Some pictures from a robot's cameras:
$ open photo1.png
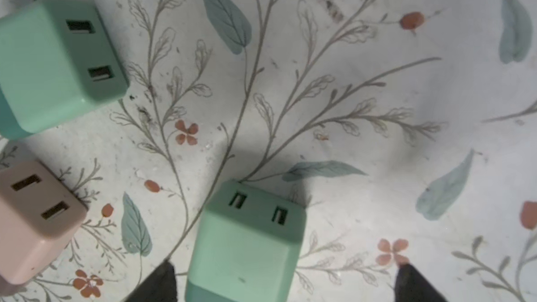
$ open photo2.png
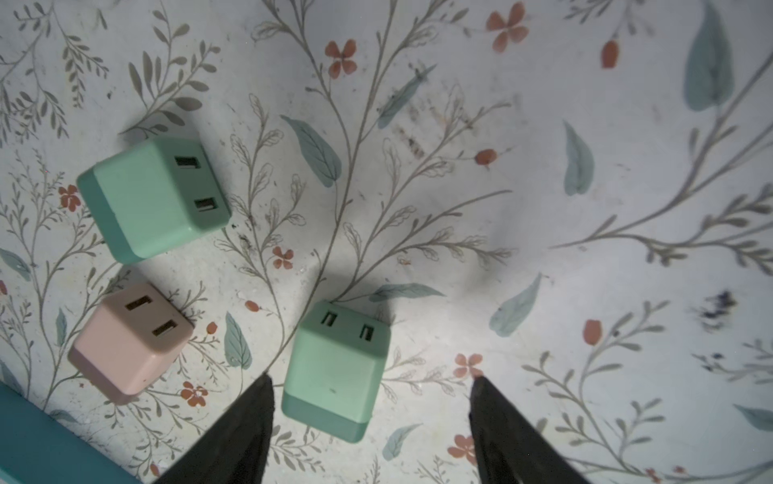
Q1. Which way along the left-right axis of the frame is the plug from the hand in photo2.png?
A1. left

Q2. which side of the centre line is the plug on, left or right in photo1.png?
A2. left

